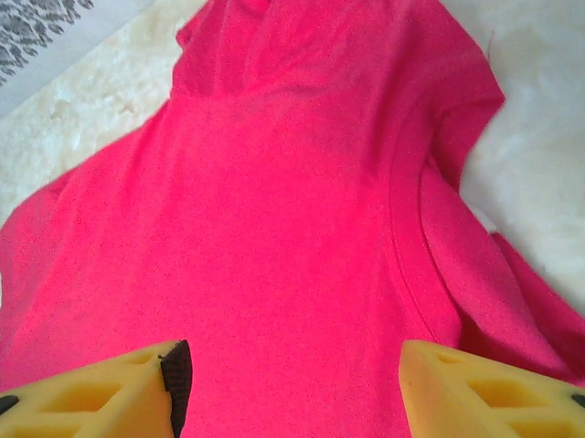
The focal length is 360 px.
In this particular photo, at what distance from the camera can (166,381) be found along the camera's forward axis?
78mm

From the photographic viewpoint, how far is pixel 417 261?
19.4 cm

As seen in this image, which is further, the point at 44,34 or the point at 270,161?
the point at 44,34

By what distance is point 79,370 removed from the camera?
7.3cm

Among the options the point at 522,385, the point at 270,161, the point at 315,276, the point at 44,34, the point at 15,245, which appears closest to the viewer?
the point at 522,385

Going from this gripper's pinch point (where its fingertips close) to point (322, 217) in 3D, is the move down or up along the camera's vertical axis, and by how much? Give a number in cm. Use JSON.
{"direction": "up", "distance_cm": 3.9}

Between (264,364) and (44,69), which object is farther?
(44,69)

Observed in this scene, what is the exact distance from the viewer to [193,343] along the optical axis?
279mm

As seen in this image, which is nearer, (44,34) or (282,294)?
(282,294)

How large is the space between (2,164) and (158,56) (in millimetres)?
355

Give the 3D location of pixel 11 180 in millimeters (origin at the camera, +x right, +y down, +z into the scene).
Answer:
(-406, -62, 513)

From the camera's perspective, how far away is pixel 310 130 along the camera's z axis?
0.810ft

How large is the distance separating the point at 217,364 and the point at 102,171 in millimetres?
232

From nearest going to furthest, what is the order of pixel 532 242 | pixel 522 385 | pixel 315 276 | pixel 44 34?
pixel 522 385 → pixel 532 242 → pixel 315 276 → pixel 44 34

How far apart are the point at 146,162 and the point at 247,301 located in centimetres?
17.9

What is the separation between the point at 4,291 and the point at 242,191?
0.411 meters

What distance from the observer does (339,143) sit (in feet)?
0.761

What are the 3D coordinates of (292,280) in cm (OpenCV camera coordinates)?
(0.0, 3.9, 24.1)

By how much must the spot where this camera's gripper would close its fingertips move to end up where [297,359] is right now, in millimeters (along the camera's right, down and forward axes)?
(2, 52, 136)

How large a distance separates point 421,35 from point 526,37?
0.179ft

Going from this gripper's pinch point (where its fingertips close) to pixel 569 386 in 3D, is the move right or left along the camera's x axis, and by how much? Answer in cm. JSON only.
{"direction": "right", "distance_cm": 5.1}

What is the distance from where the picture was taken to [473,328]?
175mm

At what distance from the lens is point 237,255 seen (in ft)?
0.883

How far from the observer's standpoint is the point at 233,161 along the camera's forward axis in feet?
0.933

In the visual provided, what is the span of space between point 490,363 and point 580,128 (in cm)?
16.0

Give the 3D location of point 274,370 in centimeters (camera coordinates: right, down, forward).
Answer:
(-1.2, 9.8, 23.7)

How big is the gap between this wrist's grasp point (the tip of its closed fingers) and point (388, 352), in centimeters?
12.4
